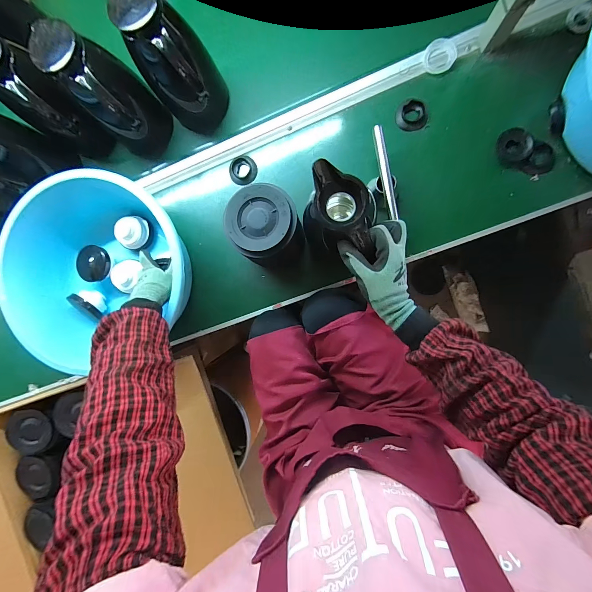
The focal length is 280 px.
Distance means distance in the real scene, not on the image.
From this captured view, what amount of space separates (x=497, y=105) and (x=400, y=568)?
72.3cm

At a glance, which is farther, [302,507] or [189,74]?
[189,74]

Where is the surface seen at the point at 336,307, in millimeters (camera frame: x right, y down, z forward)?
(78, 22, 539)

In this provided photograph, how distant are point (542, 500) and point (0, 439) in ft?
3.693

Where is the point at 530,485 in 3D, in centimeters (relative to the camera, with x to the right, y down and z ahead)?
(21.8, 17.6, 26.0)

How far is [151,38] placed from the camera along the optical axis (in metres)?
0.419

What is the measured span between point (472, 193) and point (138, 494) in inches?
27.79

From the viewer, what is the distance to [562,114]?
1.628ft

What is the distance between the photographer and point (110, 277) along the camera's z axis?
0.607 metres

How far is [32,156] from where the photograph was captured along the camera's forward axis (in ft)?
1.963

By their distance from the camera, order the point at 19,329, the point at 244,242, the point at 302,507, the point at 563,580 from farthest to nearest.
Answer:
1. the point at 19,329
2. the point at 244,242
3. the point at 302,507
4. the point at 563,580

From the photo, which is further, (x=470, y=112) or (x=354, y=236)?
(x=470, y=112)

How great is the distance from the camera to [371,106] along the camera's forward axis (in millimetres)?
560

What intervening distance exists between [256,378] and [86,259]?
46.4 centimetres

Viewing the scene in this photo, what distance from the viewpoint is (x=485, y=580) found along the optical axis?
17.3 cm

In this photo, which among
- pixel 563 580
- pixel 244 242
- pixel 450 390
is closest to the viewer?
pixel 563 580

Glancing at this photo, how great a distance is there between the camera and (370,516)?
21.0 centimetres

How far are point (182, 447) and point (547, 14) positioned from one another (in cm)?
92.9

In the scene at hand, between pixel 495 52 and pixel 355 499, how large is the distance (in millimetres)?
771

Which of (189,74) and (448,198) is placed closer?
(189,74)

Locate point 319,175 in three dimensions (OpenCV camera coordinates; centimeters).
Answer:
(3.3, -16.6, 38.6)

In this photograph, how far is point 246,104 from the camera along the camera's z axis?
63.2 centimetres

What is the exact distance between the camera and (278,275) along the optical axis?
59.8 cm
